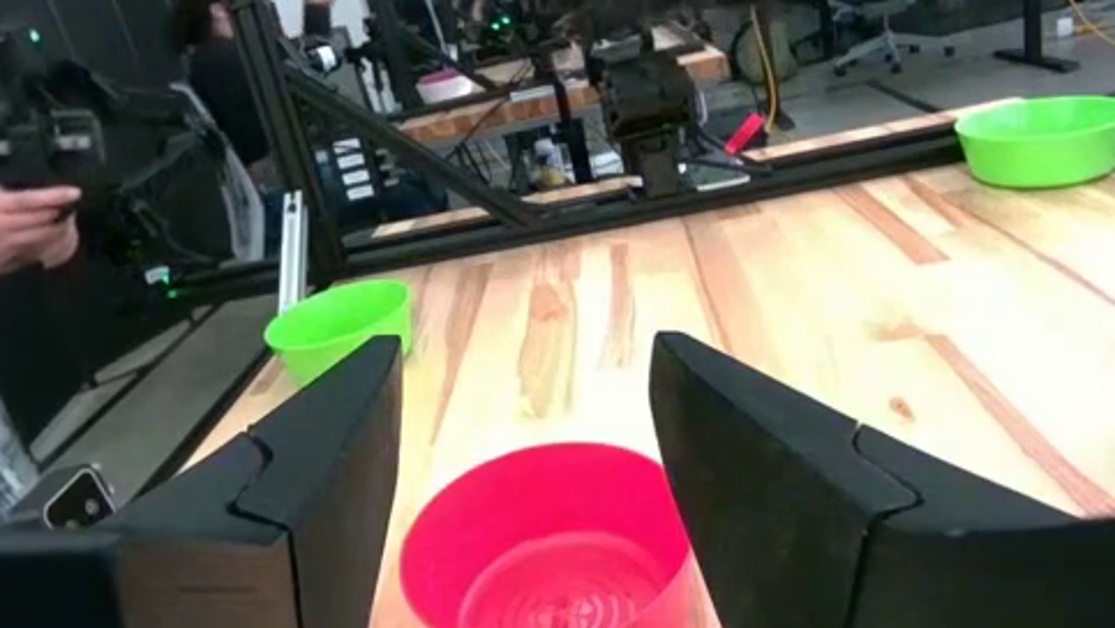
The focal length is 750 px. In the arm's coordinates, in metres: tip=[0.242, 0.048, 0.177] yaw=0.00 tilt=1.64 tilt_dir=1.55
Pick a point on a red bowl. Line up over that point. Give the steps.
Red bowl: pixel (548, 555)
Spot straight below the gripper: below the image
Error right in the image ≈ -0.030 m
Error up in the image ≈ 0.199 m
Image right, in the arm's axes = (cos(yaw), sin(yaw)) = (cos(0.00), sin(0.00)) = (1.000, 0.000)
Image up, in the arm's axes = (-sin(yaw), cos(yaw)) = (0.000, 1.000)
Move = error right × image right + error up × image up = -0.030 × (1.000, 0.000) + 0.199 × (0.000, 1.000) = (-0.030, 0.199) m
Goal = tip + move = (0.242, 0.048) + (-0.030, 0.199) = (0.212, 0.247) m
Length of the move = √((-0.030)² + 0.199²) = 0.201 m
Lined up before the move (within 0.02 m)? 0.201 ≥ 0.02, so no
